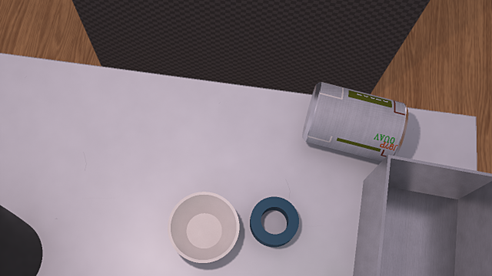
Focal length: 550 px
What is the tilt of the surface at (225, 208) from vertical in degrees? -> 31
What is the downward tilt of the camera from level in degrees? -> 71
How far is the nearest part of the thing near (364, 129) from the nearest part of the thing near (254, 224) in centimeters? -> 7.4
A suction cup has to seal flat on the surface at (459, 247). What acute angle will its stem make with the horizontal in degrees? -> 1
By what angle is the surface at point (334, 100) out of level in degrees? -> 7
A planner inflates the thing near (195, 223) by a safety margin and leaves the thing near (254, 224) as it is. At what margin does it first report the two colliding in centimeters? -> 1.8
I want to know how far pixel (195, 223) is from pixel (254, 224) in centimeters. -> 7.0
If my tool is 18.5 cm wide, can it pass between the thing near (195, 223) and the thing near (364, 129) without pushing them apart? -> No.
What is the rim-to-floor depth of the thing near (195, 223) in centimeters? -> 2.7
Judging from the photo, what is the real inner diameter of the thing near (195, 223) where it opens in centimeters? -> 7.4
